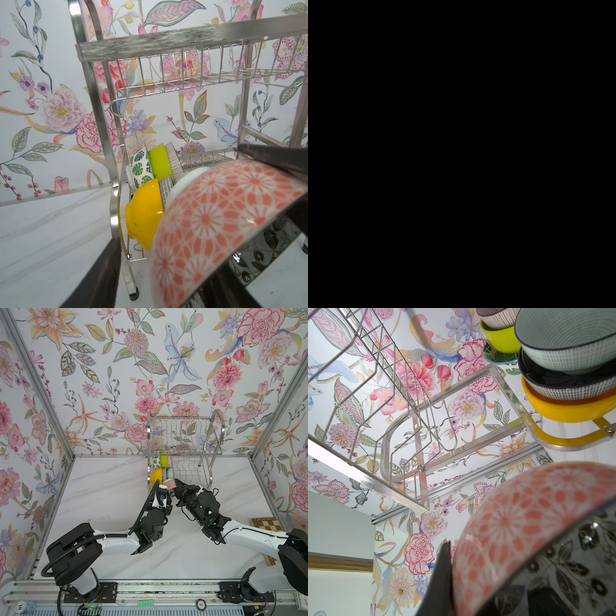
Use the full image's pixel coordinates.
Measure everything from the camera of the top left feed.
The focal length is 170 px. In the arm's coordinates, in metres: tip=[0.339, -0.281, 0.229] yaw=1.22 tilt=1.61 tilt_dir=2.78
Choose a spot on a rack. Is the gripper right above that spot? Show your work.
Rack: pixel (209, 35)
Going straight down, the gripper lands at: (158, 250)
Gap right in the image ~ 0.055 m
Gap up in the image ~ 0.106 m
Image right, in the arm's axes = (cos(yaw), sin(yaw)) = (cos(1.22), sin(1.22)) = (0.344, 0.939)
Image up, in the arm's axes = (-sin(yaw), cos(yaw)) = (-0.939, 0.344)
Move = gap right * image right + gap up * image up = 0.055 * (0.344, 0.939) + 0.106 * (-0.939, 0.344) = (-0.081, 0.088) m
Target = tip + move = (0.339, -0.281) + (-0.081, 0.088) = (0.258, -0.193) m
Distance to move = sqrt((-0.081)**2 + 0.088**2) = 0.120 m
Lined up (within 0.02 m)? 0.120 >= 0.02, so no
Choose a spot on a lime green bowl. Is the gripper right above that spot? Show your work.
Lime green bowl: pixel (160, 162)
Going straight down, the gripper lands at: (158, 250)
Gap right in the image ~ -0.002 m
Gap up in the image ~ 0.248 m
Image right, in the arm's axes = (cos(yaw), sin(yaw)) = (cos(1.22), sin(1.22)) = (0.344, 0.939)
Image up, in the arm's axes = (-sin(yaw), cos(yaw)) = (-0.939, 0.344)
Move = gap right * image right + gap up * image up = -0.002 * (0.344, 0.939) + 0.248 * (-0.939, 0.344) = (-0.234, 0.083) m
Target = tip + move = (0.339, -0.281) + (-0.234, 0.083) = (0.105, -0.198) m
Distance to move = sqrt((-0.234)**2 + 0.083**2) = 0.248 m
Lined up (within 0.02 m)? 0.248 >= 0.02, so no
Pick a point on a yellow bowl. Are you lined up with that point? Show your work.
Yellow bowl: pixel (145, 213)
Going straight down, the gripper lands at: (158, 250)
Gap right in the image ~ -0.026 m
Gap up in the image ~ 0.124 m
Image right, in the arm's axes = (cos(yaw), sin(yaw)) = (cos(1.22), sin(1.22)) = (0.344, 0.939)
Image up, in the arm's axes = (-sin(yaw), cos(yaw)) = (-0.939, 0.344)
Move = gap right * image right + gap up * image up = -0.026 * (0.344, 0.939) + 0.124 * (-0.939, 0.344) = (-0.125, 0.018) m
Target = tip + move = (0.339, -0.281) + (-0.125, 0.018) = (0.214, -0.263) m
Distance to move = sqrt((-0.125)**2 + 0.018**2) = 0.126 m
Lined up (within 0.02 m)? 0.126 >= 0.02, so no
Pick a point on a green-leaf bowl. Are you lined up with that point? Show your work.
Green-leaf bowl: pixel (138, 168)
Going straight down, the gripper lands at: (158, 250)
Gap right in the image ~ -0.046 m
Gap up in the image ~ 0.240 m
Image right, in the arm's axes = (cos(yaw), sin(yaw)) = (cos(1.22), sin(1.22)) = (0.344, 0.939)
Image up, in the arm's axes = (-sin(yaw), cos(yaw)) = (-0.939, 0.344)
Move = gap right * image right + gap up * image up = -0.046 * (0.344, 0.939) + 0.240 * (-0.939, 0.344) = (-0.241, 0.039) m
Target = tip + move = (0.339, -0.281) + (-0.241, 0.039) = (0.098, -0.242) m
Distance to move = sqrt((-0.241)**2 + 0.039**2) = 0.244 m
Lined up (within 0.02 m)? 0.244 >= 0.02, so no
